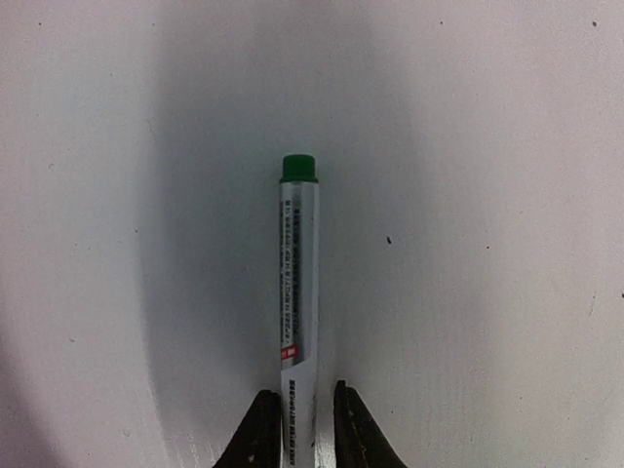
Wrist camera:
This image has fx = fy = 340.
From where this photo was taken, how far away is the surface at 574,87 in cm? Tell me briefly. -> Around 9.6 cm.
How far off is the surface at 64,340 from whoever took this picture in cm? Tell me briefly. -> Somewhere near 9.9 cm.
Check: the surface at 274,190 nearer than 7 cm to camera? -> no
Tell me how far into the scene the surface at 97,234 sits, measured from the camera. I need it in cm. Answer in a sentence. -> It's roughly 9.9 cm from the lens.
Along the viewing direction, how far away is the surface at 19,320 in cm? Answer in a sentence. -> The surface at 19,320 sits about 10.0 cm away.
